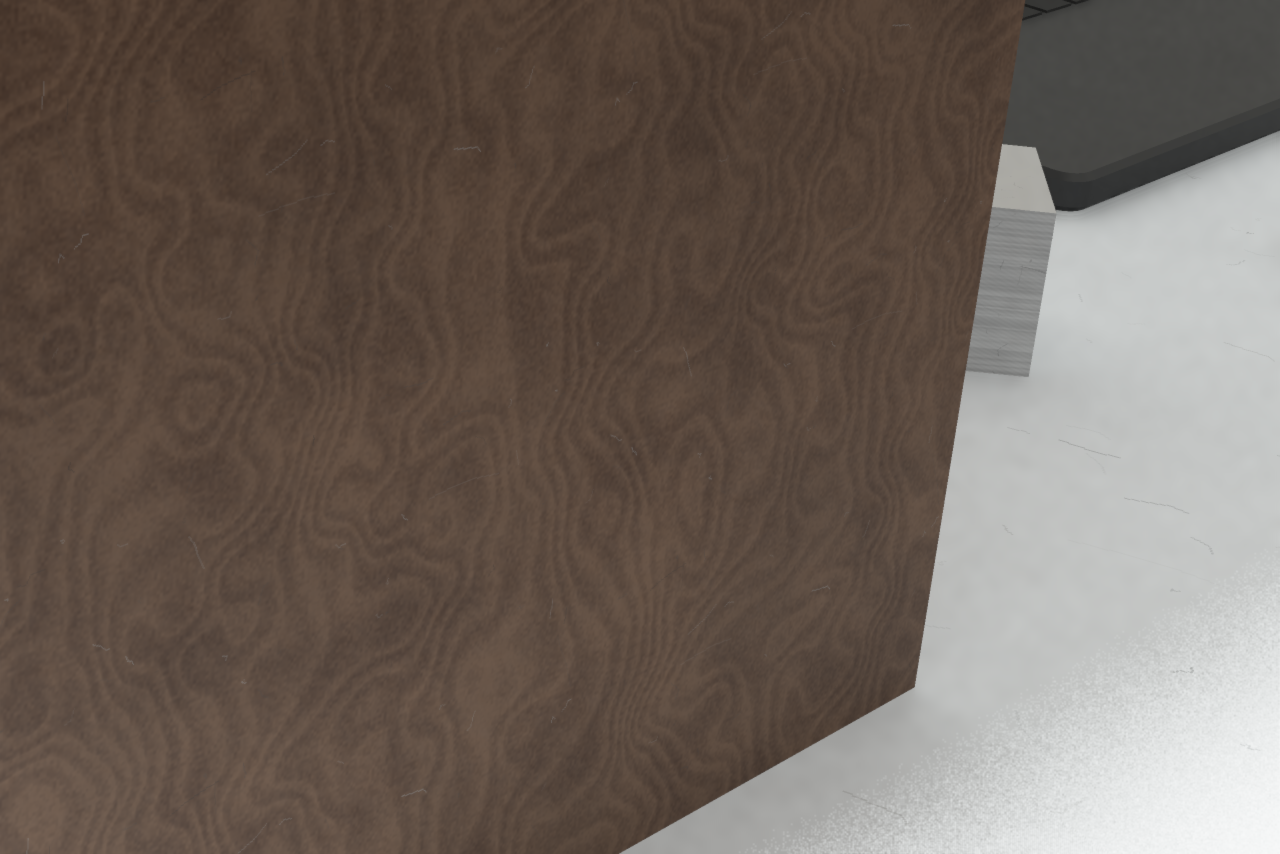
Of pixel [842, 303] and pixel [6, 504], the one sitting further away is pixel [842, 303].
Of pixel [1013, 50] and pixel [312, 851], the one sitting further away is pixel [1013, 50].
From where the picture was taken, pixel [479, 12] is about 43.7 cm away.
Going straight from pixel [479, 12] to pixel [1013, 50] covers 15.4 cm.
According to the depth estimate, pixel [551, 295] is 47.4 cm from the camera.
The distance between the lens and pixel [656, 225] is 49.0 cm.
